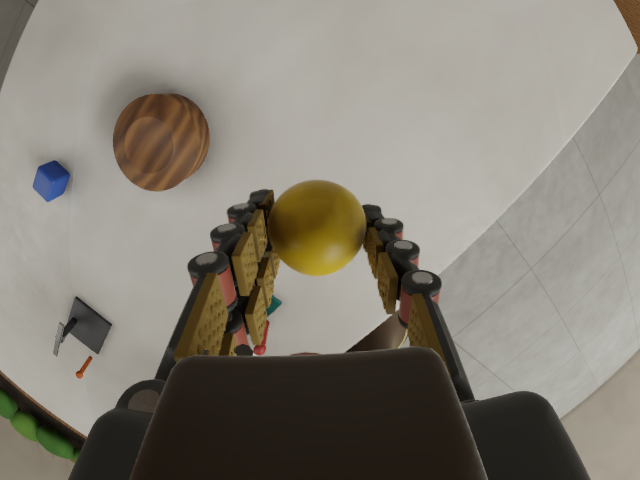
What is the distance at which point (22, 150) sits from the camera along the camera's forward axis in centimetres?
35.9

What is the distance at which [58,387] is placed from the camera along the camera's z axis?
2.083 feet

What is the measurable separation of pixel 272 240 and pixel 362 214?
45 millimetres

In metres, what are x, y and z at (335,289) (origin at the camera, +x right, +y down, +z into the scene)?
(0.023, 0.074, 0.472)

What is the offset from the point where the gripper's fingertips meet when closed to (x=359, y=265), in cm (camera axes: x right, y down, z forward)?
(5.8, 3.8, 28.5)

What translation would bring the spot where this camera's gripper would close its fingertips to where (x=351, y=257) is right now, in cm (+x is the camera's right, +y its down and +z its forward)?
(1.6, 1.0, -1.6)

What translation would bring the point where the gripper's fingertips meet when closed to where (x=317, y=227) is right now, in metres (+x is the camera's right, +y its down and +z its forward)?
(0.000, -0.004, -0.031)

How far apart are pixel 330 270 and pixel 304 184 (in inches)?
1.70

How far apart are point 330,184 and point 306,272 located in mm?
44

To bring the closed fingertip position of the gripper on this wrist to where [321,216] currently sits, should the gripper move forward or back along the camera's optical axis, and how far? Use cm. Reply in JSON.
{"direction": "back", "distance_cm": 3.0}

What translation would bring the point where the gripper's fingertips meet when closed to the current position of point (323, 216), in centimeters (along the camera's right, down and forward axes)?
(0.3, -0.9, -3.0)

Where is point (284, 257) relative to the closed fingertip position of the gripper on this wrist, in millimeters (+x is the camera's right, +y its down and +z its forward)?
(-16, 10, -18)

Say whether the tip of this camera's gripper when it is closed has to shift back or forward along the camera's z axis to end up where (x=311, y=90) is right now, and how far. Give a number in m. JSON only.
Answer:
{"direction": "forward", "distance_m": 0.182}

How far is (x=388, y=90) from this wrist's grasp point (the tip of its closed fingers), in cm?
26.9

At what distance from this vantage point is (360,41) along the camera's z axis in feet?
1.065

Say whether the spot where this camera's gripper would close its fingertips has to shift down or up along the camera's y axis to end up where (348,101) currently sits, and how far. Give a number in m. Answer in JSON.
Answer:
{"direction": "up", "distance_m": 0.165}

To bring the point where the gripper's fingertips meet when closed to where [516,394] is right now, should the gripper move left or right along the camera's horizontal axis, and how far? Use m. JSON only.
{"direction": "right", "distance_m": 0.037}

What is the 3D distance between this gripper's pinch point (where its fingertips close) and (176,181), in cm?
25.7

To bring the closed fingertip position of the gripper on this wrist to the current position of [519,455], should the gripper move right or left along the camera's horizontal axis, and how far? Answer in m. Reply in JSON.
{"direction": "right", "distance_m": 0.032}

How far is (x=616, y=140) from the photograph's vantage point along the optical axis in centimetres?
103.4
